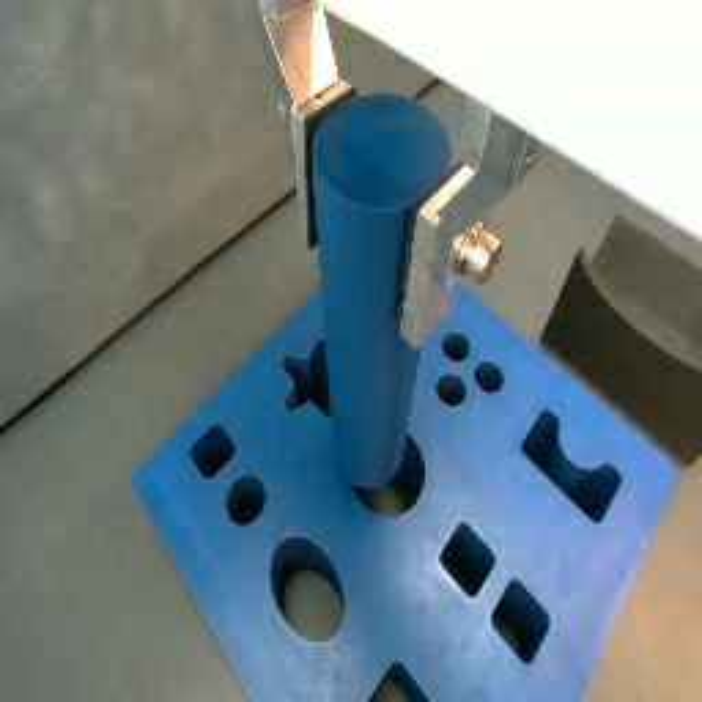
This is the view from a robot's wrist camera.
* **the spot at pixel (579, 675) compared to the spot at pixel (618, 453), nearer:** spot at pixel (579, 675)
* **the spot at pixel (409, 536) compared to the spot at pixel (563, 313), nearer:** spot at pixel (409, 536)
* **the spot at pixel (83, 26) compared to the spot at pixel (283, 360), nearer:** spot at pixel (283, 360)
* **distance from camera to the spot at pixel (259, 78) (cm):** 42
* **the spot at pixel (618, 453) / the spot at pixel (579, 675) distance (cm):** 10
